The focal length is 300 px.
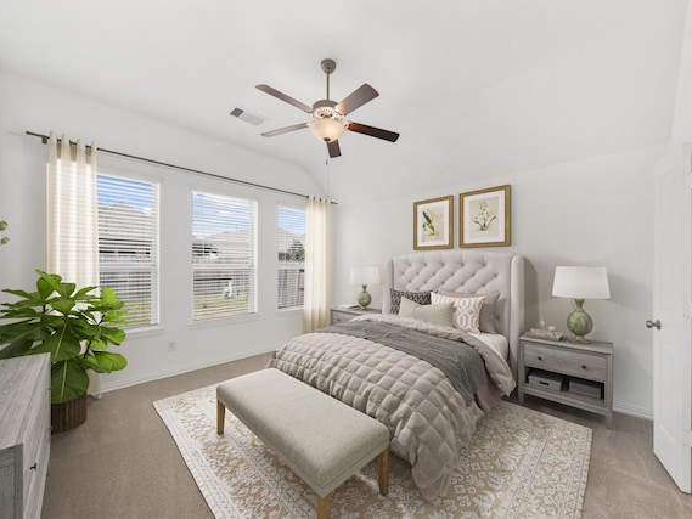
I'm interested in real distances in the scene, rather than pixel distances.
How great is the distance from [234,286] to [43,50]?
9.21 ft

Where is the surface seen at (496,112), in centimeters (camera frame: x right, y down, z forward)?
(143, -139, 276)

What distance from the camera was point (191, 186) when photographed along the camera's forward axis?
12.1 feet

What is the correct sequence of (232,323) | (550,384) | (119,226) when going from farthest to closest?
(232,323) > (119,226) > (550,384)

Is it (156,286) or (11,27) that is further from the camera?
(156,286)

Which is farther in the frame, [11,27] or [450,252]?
[450,252]

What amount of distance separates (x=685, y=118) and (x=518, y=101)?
3.59 feet

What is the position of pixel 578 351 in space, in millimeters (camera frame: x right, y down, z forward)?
(1929, 765, 2415)

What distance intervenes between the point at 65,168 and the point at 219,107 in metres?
1.51

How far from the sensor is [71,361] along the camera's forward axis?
2.31 metres

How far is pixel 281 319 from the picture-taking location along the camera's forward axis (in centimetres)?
460

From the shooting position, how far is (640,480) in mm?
1752

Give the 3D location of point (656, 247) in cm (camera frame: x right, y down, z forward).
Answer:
(207, -8, 193)

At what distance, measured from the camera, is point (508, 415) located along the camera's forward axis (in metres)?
2.50

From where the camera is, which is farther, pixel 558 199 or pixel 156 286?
pixel 156 286

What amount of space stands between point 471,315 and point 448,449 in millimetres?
1574

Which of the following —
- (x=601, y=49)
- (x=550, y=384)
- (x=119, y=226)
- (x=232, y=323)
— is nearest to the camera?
(x=601, y=49)

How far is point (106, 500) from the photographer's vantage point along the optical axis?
169 cm

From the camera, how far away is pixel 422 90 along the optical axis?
266 centimetres

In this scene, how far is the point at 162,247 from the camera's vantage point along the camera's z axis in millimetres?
3506

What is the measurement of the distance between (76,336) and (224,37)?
8.19ft

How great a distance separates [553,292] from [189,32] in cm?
352

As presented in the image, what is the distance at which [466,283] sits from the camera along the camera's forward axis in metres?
3.40
